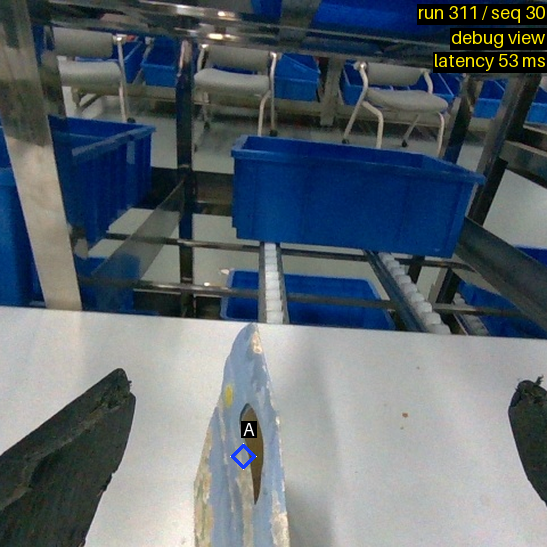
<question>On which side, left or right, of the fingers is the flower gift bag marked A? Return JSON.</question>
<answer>{"estimate": "left"}</answer>
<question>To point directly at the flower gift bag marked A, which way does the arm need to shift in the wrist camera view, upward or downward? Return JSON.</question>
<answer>{"estimate": "down"}</answer>
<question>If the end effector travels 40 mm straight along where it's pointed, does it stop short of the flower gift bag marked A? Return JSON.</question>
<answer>{"estimate": true}</answer>
